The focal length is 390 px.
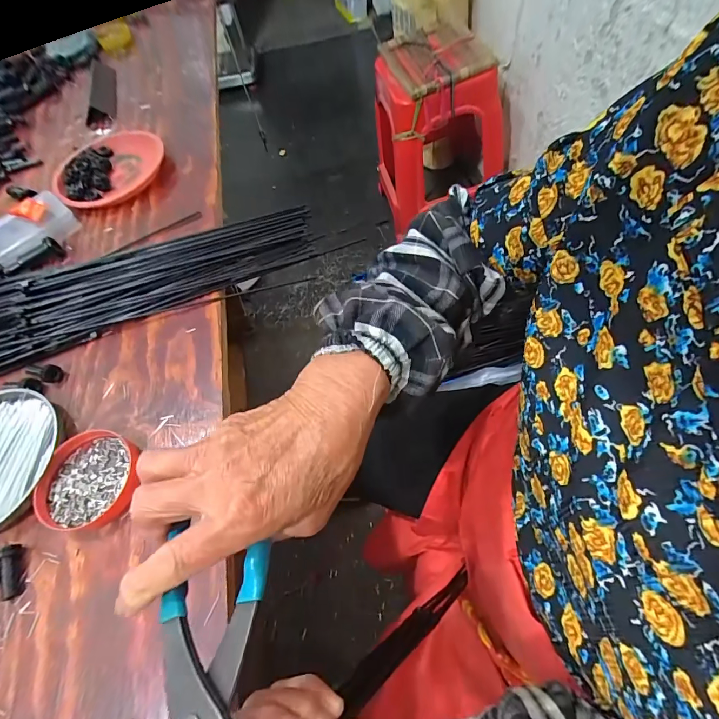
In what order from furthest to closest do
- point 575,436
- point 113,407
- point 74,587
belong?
point 113,407 > point 74,587 > point 575,436

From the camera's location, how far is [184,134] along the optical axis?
0.586m

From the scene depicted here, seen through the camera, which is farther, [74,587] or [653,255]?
[74,587]

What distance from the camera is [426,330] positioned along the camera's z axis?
0.782 feet

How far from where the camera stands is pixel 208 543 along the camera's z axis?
0.187m

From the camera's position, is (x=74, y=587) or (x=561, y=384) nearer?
(x=561, y=384)

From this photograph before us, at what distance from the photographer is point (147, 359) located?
1.301 ft

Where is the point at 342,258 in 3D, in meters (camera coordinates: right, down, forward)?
(-0.065, -0.386, 1.495)

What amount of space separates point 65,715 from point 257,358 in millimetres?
1020

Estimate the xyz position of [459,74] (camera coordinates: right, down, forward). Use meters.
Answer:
(0.254, -0.726, 1.002)

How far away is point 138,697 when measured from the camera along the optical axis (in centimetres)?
25.8

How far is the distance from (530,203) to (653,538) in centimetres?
19.2

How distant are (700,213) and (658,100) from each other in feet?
0.190

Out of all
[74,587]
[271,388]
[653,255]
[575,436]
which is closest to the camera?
[653,255]

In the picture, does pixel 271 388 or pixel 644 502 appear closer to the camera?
pixel 644 502

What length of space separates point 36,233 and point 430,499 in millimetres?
588

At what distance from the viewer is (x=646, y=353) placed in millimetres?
185

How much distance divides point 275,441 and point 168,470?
6.2 cm

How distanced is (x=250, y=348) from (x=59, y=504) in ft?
3.109

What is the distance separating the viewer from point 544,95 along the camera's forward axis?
40.14 inches

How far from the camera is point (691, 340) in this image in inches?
6.52

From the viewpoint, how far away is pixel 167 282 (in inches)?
16.96

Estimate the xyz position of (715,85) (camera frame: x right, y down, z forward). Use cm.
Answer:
(14.5, -11.2, 16.0)
